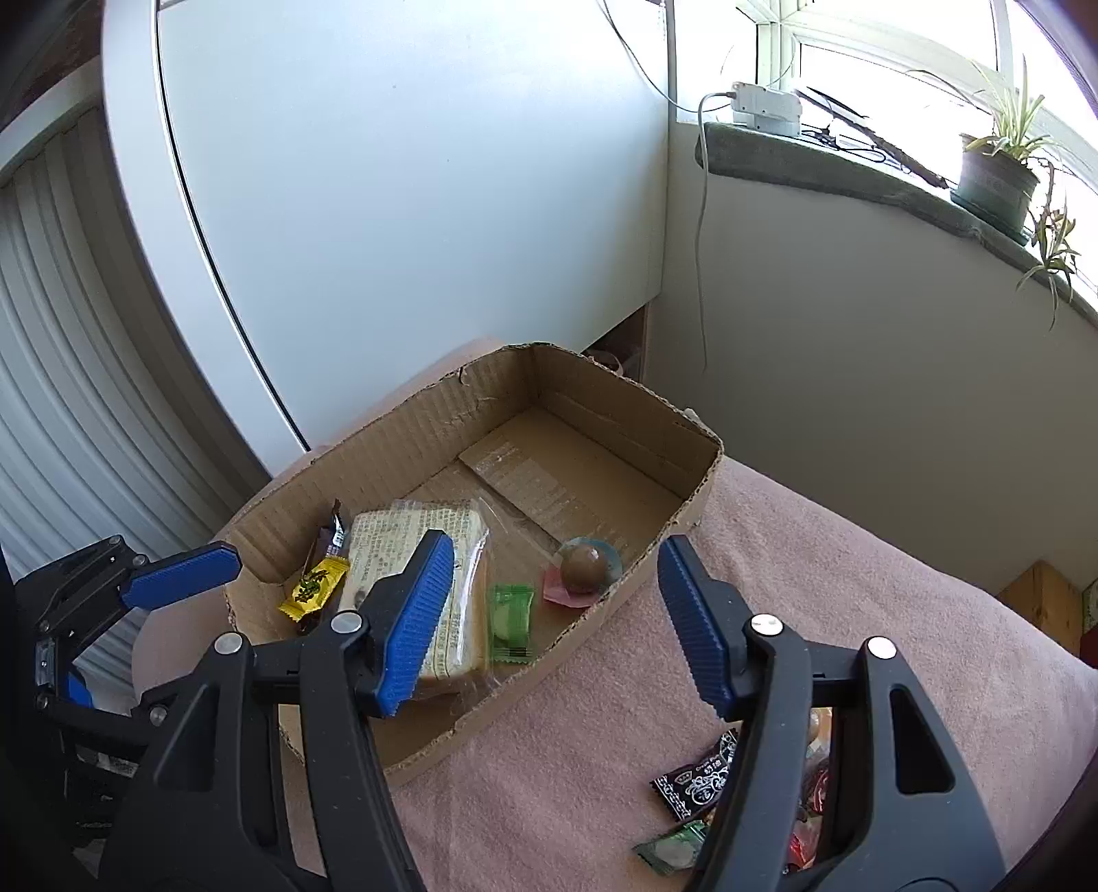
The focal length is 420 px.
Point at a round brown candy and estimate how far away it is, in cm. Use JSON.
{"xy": [585, 568], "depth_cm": 21.6}
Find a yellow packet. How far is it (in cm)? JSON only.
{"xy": [318, 583], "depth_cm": 18.5}
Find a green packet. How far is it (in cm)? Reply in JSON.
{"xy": [512, 602], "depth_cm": 21.8}
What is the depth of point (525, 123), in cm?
33.3
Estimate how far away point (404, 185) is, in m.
0.284
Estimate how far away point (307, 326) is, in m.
0.279
